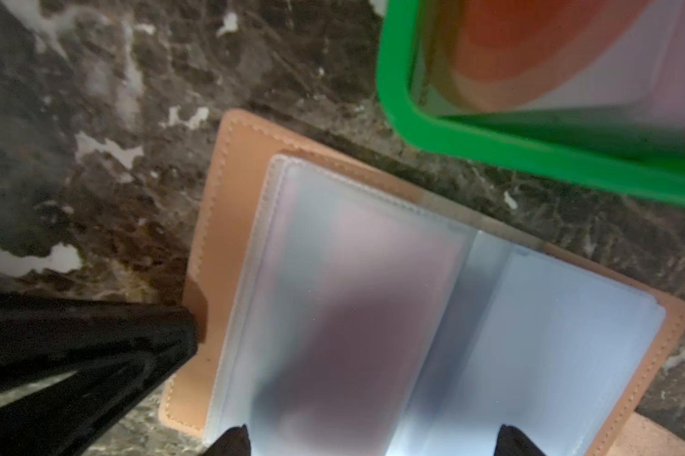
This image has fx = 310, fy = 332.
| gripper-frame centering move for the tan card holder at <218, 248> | left: 5 cm, up: 5 cm |
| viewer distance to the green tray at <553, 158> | 6 cm |
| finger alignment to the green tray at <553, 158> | right: 3 cm, up: 8 cm |
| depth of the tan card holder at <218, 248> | 10 cm |
